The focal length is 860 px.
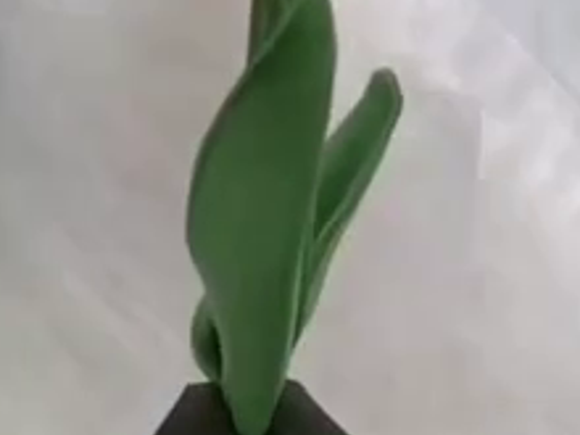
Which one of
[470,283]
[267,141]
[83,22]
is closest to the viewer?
[267,141]

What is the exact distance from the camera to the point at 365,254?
0.164m

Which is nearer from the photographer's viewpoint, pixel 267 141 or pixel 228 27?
pixel 267 141

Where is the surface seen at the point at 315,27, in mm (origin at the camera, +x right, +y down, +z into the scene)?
(2, -21, 96)

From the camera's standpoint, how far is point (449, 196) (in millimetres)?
164

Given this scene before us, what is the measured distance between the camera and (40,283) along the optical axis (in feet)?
0.515

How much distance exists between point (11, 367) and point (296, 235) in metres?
0.087

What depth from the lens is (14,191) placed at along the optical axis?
153 millimetres

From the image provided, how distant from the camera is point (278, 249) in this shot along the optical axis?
98mm

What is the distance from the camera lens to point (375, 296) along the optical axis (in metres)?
0.167

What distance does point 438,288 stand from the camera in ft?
0.551

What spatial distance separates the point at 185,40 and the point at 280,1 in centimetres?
6.1

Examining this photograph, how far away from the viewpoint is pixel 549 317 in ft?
0.565

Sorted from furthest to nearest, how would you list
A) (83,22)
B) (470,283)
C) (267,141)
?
(470,283) → (83,22) → (267,141)

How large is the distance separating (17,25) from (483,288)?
9.9 cm

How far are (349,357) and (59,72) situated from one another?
3.03 inches

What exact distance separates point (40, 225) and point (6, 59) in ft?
0.100

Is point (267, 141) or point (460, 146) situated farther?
point (460, 146)

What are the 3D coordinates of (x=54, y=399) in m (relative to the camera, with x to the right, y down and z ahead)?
(-0.047, 0.036, 0.163)

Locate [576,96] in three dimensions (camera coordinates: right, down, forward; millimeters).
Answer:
(50, -21, 163)

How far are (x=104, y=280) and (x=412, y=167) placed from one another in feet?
0.199

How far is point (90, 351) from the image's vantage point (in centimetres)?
16.2

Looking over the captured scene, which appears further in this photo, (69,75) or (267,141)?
(69,75)
